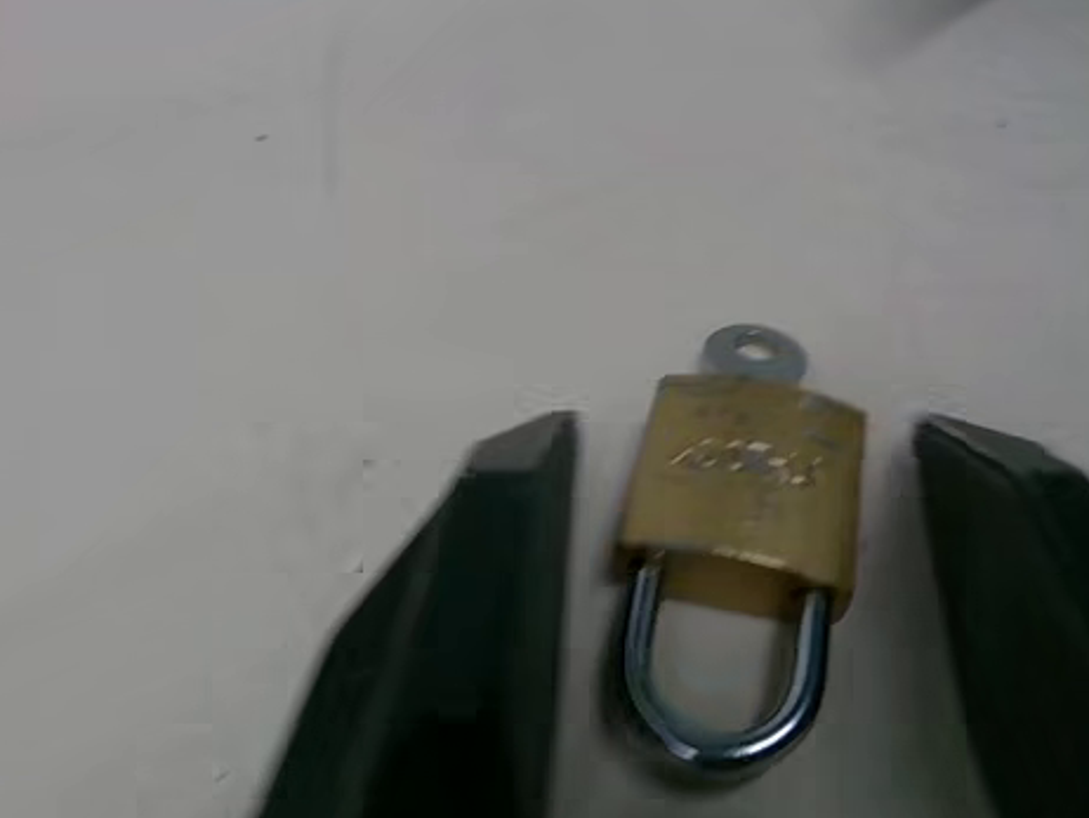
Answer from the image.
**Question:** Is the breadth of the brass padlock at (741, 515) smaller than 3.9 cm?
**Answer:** Yep.

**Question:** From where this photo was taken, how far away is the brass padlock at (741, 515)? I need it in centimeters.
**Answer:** 9.1 cm.

